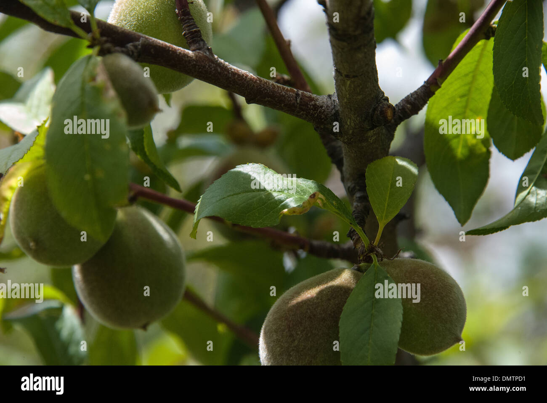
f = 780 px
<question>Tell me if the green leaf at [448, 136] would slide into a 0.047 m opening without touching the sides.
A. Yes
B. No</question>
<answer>A</answer>
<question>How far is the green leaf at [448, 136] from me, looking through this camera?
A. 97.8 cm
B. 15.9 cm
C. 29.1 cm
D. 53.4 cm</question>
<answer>C</answer>
